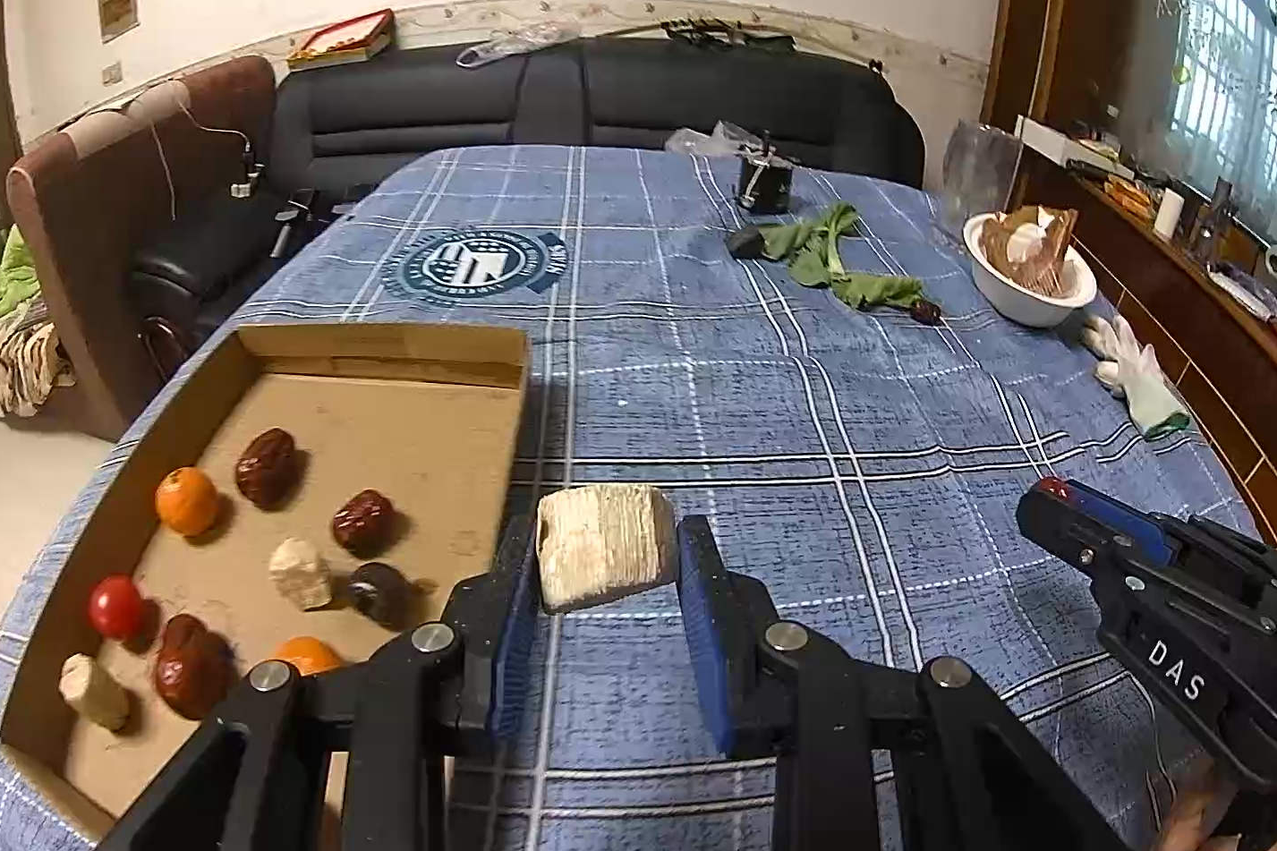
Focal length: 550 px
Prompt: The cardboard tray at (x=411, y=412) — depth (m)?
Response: 0.298 m, roughly.

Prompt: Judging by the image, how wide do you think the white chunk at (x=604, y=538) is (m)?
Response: About 0.028 m across.

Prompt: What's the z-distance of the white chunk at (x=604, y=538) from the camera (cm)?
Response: Around 10.4 cm.

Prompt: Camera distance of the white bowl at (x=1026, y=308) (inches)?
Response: Roughly 15.0 in from the viewpoint.

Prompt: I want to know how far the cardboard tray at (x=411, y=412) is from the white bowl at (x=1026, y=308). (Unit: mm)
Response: My estimate is 495 mm.

